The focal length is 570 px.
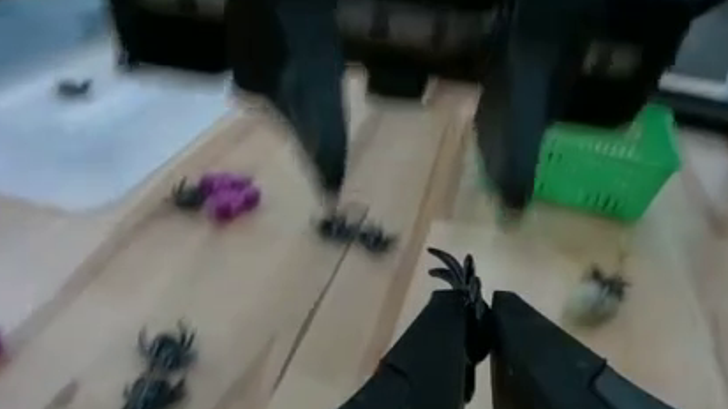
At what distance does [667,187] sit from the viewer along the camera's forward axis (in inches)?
18.11

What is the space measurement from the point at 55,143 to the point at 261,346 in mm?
252

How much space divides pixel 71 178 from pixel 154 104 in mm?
124

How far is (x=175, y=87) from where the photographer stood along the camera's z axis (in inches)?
21.07

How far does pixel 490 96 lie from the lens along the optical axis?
17.6 centimetres

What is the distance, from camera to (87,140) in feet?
1.457

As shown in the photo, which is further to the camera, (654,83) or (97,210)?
(97,210)

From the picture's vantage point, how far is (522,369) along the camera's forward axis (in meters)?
0.073

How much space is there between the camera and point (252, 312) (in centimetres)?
30.7

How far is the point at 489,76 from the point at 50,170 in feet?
1.091

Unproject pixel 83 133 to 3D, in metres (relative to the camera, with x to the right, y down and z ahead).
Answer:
(-0.208, -0.053, 0.451)

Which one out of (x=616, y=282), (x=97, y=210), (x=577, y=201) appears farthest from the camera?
(x=577, y=201)

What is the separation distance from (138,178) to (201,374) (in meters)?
0.183

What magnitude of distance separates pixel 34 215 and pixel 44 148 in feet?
0.270

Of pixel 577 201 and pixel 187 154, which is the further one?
pixel 187 154

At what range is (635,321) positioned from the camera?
31.8 cm

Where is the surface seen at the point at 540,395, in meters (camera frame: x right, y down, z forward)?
(0.021, 0.023, 0.066)

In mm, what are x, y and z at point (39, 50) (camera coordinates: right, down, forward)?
(-279, -133, 528)

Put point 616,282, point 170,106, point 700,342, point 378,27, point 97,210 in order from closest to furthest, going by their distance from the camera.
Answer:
1. point 378,27
2. point 700,342
3. point 616,282
4. point 97,210
5. point 170,106

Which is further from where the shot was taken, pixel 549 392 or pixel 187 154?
pixel 187 154

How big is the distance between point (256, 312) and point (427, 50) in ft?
0.580

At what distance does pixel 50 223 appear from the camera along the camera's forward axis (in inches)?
14.19

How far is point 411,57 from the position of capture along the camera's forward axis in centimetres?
19.4
